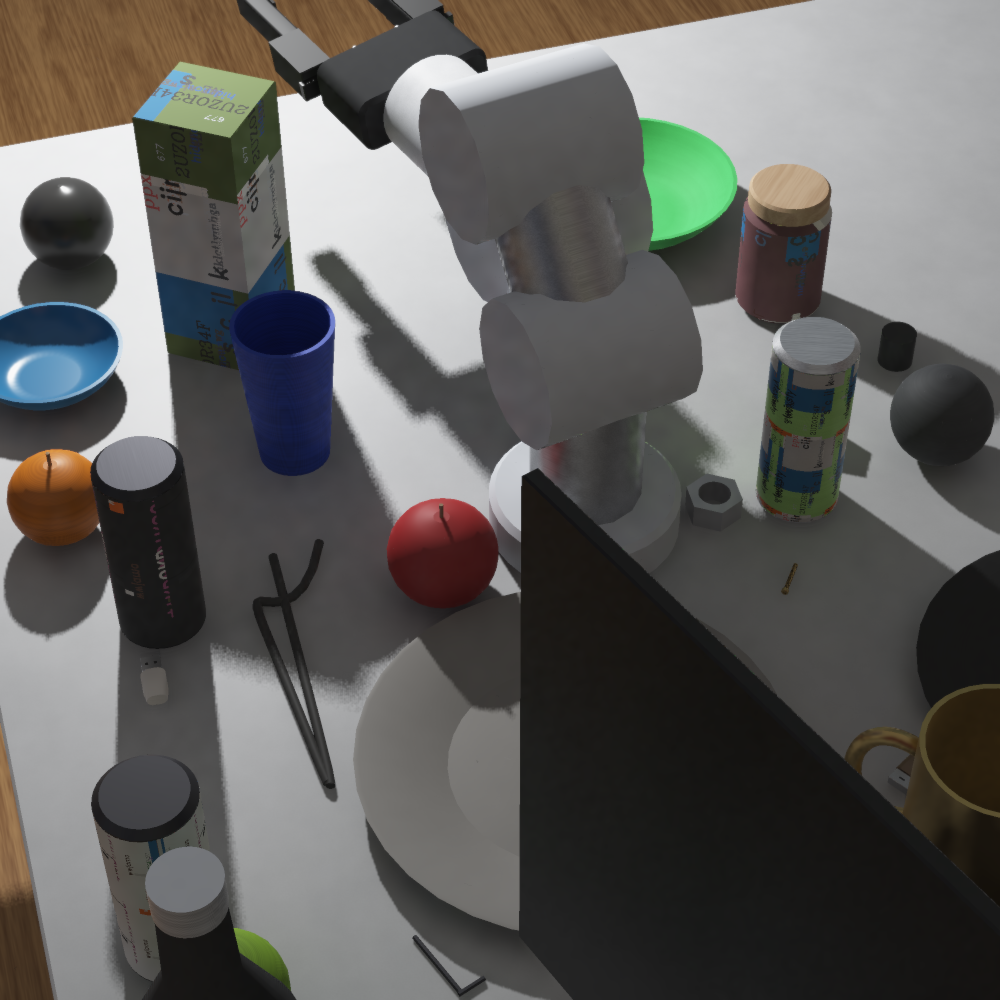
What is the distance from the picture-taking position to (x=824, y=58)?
1.732m

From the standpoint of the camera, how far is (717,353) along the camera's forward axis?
1470 millimetres

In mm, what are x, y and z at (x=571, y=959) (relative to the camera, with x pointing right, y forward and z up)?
(34, 995, -217)

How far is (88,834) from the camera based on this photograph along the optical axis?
118.1 centimetres

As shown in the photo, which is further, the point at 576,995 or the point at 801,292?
the point at 801,292

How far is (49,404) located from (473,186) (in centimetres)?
37.0

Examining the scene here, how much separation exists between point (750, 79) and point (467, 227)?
1.861 feet

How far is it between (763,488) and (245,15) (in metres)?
0.513

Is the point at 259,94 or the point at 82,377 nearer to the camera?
the point at 259,94

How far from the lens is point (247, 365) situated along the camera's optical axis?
4.318 ft

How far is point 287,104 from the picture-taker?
66.46 inches

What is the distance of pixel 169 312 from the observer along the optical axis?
1.443m

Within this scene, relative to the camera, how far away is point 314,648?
1.278 m

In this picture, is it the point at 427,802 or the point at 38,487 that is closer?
the point at 427,802

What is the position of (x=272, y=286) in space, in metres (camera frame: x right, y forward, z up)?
(-0.155, 1.442, 0.146)

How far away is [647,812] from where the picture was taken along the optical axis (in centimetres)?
85.3

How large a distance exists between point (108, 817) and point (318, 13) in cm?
216.9

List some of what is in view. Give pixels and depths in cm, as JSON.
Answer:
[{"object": "mug", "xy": [964, 768], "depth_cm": 116.2}, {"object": "bowl", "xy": [55, 354], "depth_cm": 146.6}]
